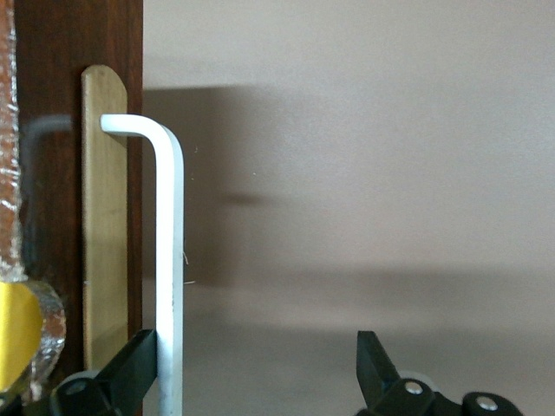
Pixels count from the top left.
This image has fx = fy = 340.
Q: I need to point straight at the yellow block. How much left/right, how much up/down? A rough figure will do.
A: 9 centimeters to the left, then 3 centimeters up
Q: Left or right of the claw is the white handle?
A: Left
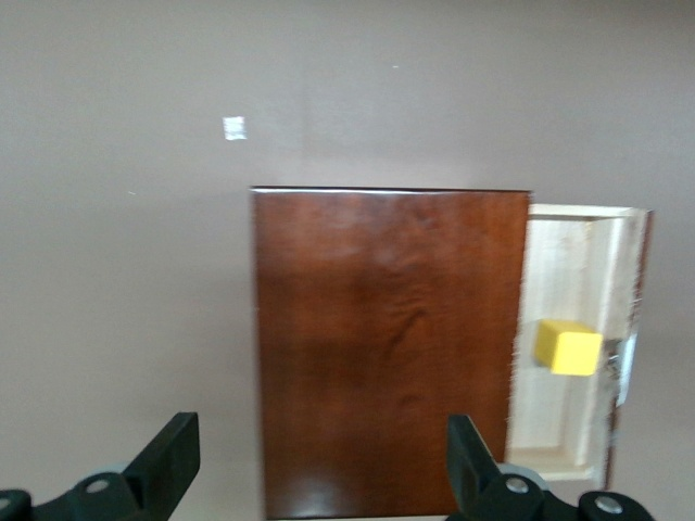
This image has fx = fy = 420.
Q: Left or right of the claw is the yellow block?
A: Right
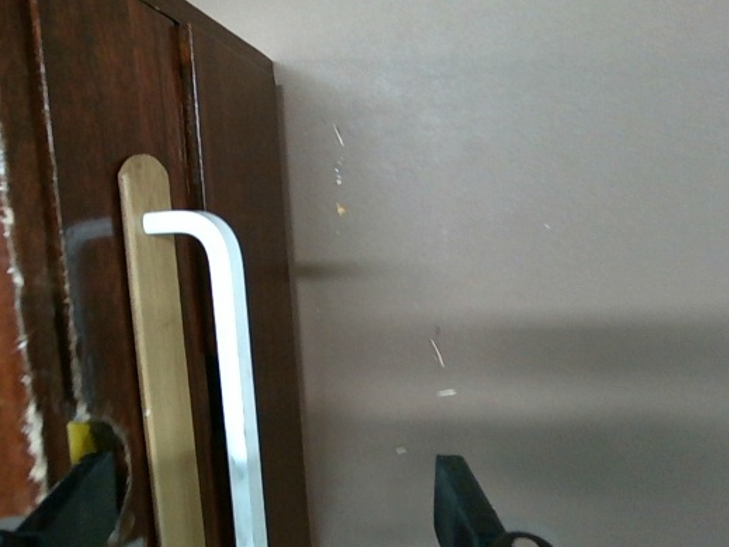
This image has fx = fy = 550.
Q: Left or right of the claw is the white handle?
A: Left
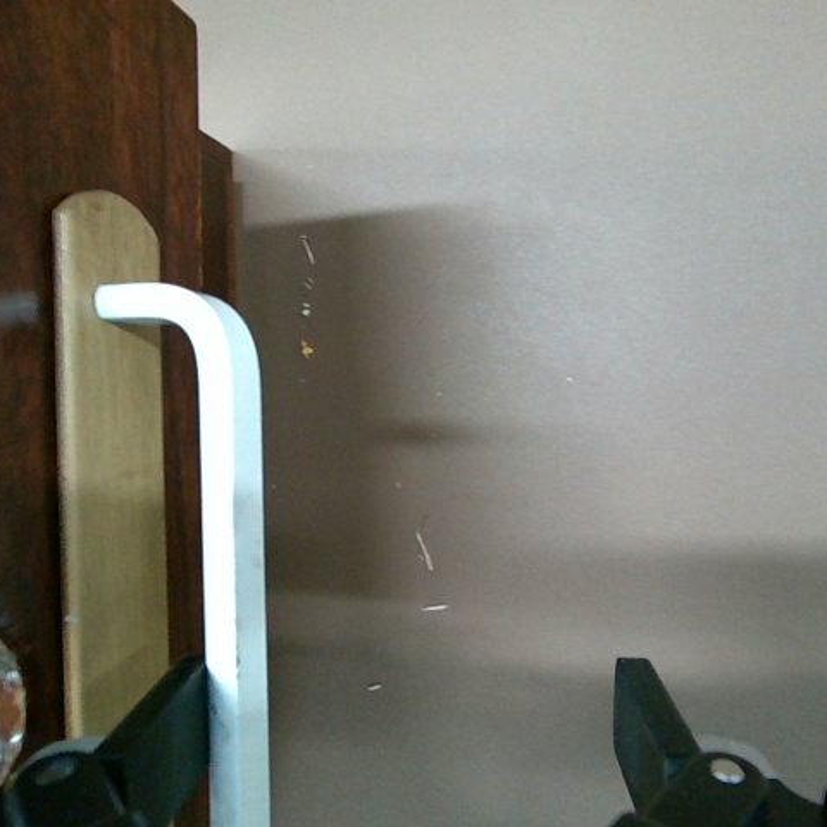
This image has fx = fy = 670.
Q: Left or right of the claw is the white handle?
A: Left
